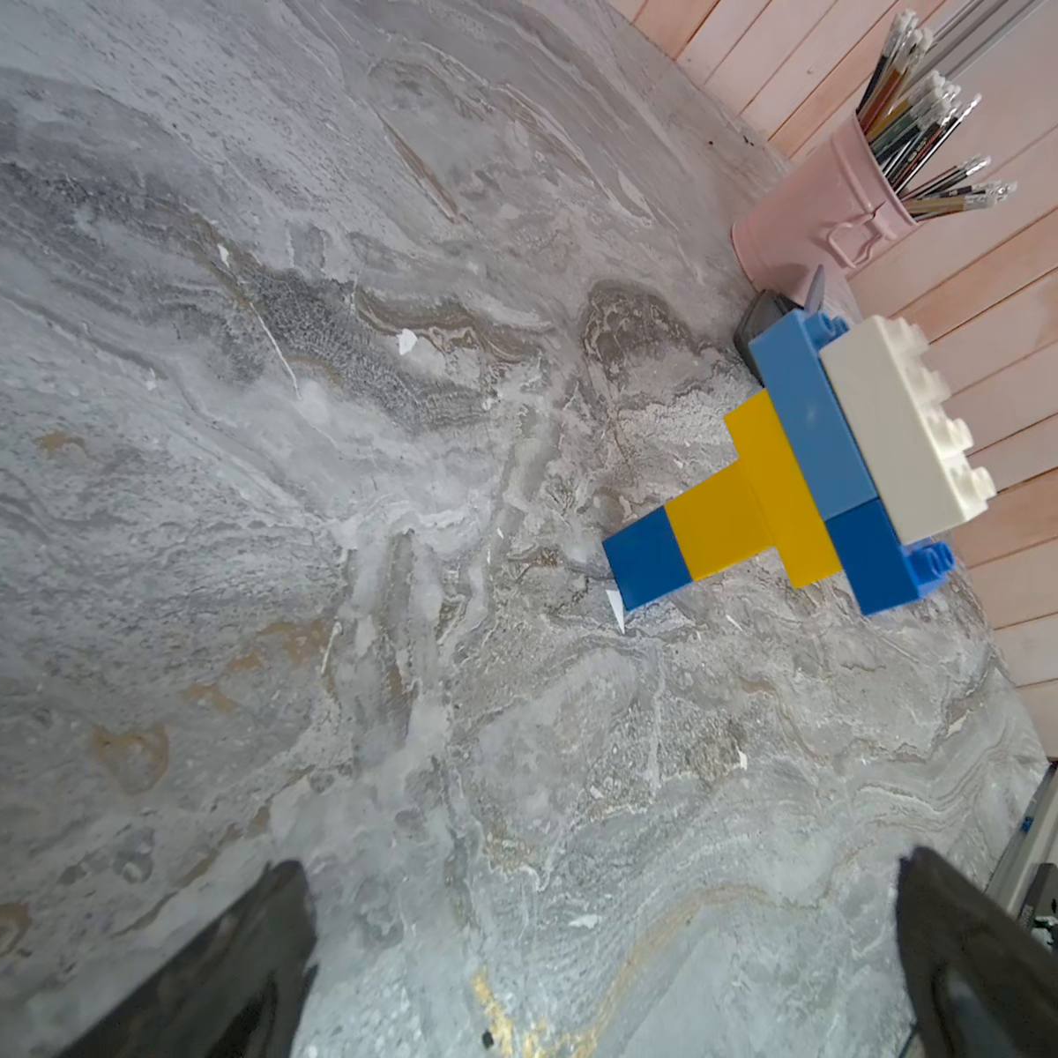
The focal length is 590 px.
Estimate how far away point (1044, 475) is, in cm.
62.9
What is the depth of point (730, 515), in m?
0.216
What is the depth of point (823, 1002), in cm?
25.5
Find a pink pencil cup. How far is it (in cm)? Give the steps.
Position in the image: (829, 218)
Edge pixels: (786, 176), (854, 271)
Span in the image = sqrt((854 - 786)**2 + (271 - 176)**2) = 117 px
True span ~ 8.5 cm
Depth = focal length * true span / span in the image = 590 * 8.5 / 117 = 42.9 cm
